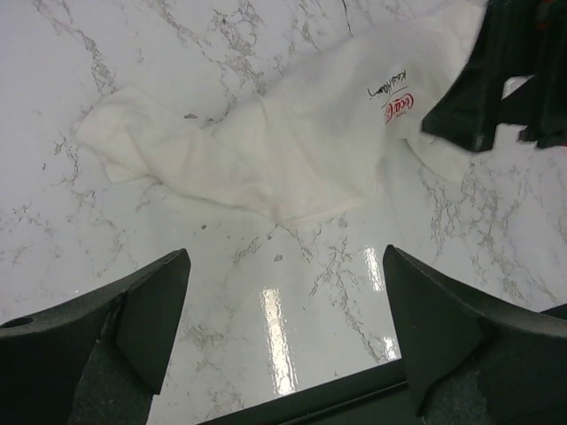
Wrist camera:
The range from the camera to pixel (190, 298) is 34.0 centimeters.
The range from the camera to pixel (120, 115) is 33.2 centimeters.
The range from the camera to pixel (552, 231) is 54.7 centimeters.
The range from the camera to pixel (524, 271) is 50.5 centimeters.
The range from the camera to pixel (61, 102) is 33.9 centimeters.
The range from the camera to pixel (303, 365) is 36.4 centimeters.
